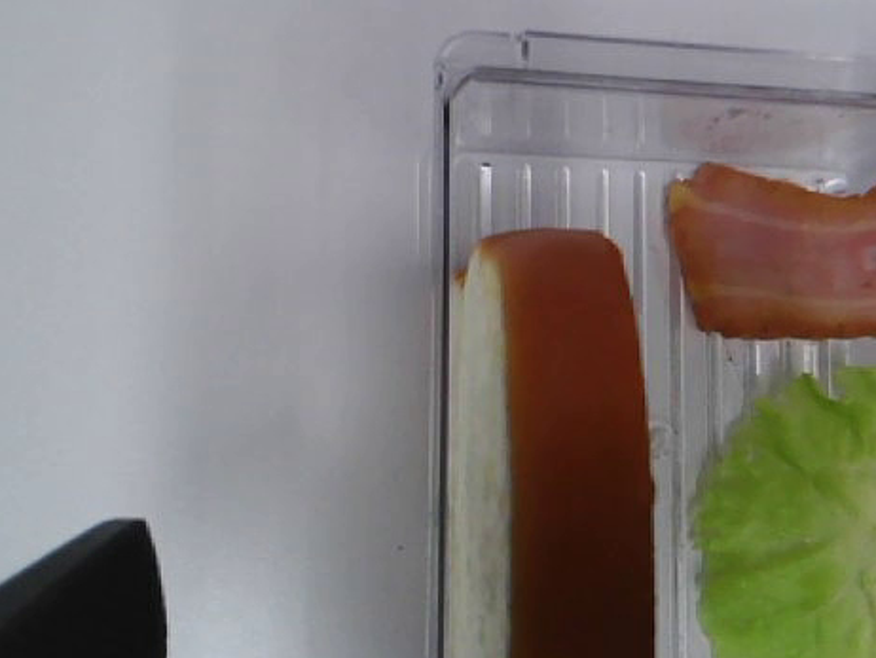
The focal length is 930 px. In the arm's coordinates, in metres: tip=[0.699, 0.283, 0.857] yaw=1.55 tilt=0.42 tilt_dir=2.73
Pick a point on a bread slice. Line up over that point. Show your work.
Bread slice: at (552, 530)
Where the gripper would land: (537, 579)
Offset right in the picture: about 0.001 m
Offset up in the picture: about 0.007 m
Picture right, in the arm's axes = (cos(yaw), sin(yaw)) = (cos(1.55), sin(1.55)) = (0.021, 1.000)
Picture up, in the arm's axes = (-sin(yaw), cos(yaw)) = (-1.000, 0.021)
Move = offset right * picture right + offset up * picture up = 0.001 * (0.021, 1.000) + 0.007 * (-1.000, 0.021) = (-0.007, 0.001) m
Target = tip + move = (0.699, 0.283) + (-0.007, 0.001) = (0.692, 0.284) m
Length of the move = sqrt((-0.007)^2 + 0.001^2) = 0.007 m
Lined up to begin with (within 0.02 m)? 0.007 < 0.02, so yes
